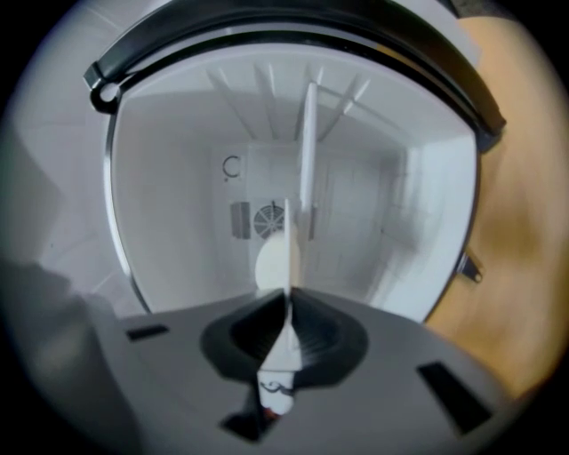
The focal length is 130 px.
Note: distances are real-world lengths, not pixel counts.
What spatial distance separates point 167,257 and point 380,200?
1.355 feet

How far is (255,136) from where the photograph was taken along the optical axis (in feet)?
0.692

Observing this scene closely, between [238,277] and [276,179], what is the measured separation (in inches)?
10.37

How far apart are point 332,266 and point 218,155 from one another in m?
0.369

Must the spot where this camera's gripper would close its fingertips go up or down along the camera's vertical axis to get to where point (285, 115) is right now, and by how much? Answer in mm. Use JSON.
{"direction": "up", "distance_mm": 191}

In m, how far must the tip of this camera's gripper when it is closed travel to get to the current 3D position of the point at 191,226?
0.196

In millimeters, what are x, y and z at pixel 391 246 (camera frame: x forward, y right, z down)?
(232, 216, 45)

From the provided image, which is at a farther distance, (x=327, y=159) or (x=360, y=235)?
(x=360, y=235)

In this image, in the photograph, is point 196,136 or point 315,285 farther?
point 315,285

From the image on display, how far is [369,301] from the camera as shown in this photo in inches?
10.83

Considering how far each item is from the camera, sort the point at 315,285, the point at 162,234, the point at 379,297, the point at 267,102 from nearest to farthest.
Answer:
the point at 267,102
the point at 162,234
the point at 379,297
the point at 315,285

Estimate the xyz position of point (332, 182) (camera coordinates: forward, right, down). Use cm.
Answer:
(26.5, 9.7, -8.8)

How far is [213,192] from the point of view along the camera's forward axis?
269 millimetres

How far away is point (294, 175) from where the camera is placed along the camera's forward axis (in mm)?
261

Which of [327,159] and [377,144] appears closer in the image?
[377,144]

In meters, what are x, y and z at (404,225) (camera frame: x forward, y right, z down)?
(0.199, 0.217, 0.001)

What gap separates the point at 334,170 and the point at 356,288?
0.302 m

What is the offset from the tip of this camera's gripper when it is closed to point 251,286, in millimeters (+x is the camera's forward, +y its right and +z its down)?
(216, -85, 107)

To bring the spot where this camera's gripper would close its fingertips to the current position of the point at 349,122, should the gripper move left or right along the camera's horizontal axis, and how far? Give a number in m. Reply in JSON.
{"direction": "right", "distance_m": 0.088}

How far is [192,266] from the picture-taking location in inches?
8.12

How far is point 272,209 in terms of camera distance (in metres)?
0.278

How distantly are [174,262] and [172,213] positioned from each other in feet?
0.241

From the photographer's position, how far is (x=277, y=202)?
0.903 feet

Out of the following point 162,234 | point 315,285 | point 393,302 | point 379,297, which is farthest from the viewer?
point 315,285

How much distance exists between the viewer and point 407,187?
0.189 meters

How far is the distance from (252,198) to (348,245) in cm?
25.0

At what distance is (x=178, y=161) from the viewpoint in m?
0.157
